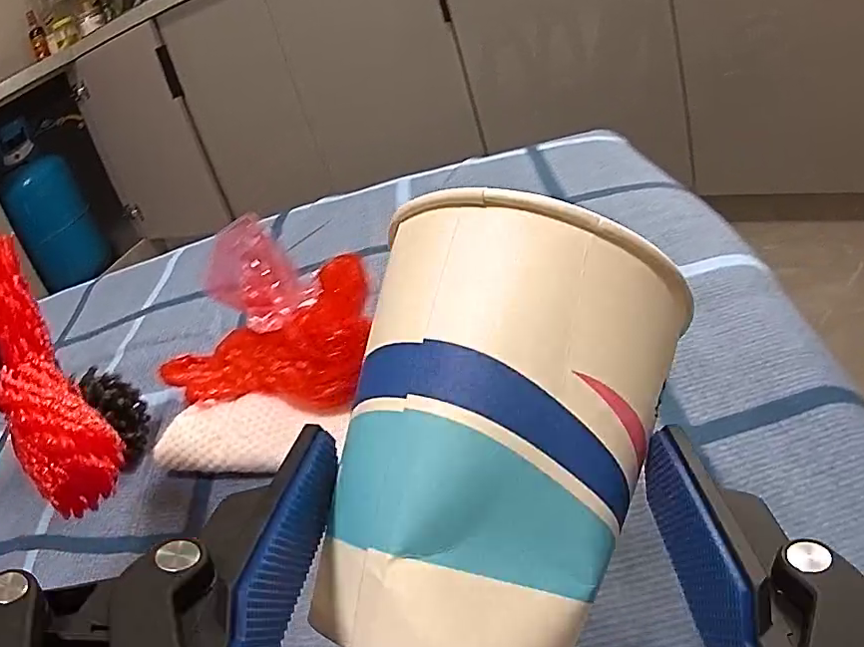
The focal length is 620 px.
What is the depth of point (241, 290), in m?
0.245
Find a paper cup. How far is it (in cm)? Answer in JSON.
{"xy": [527, 327], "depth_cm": 10.3}
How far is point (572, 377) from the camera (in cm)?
10.2
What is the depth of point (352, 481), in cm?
10.0
